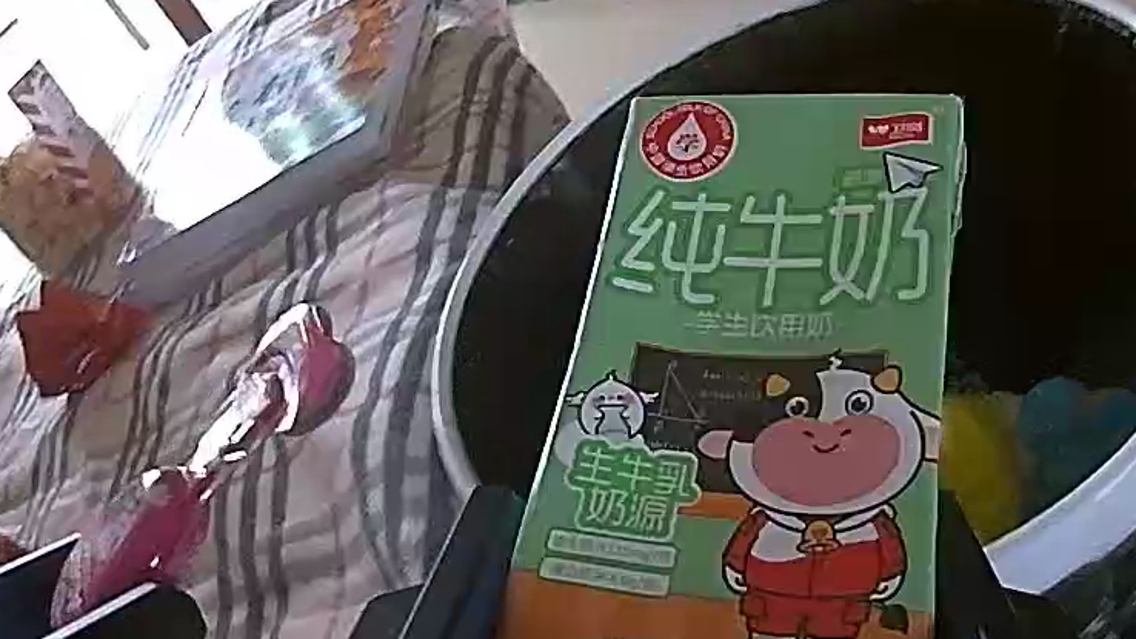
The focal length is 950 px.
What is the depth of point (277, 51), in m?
0.499
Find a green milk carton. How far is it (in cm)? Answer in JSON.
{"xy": [764, 411], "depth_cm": 10.7}
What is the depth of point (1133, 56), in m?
0.218
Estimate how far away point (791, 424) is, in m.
0.105
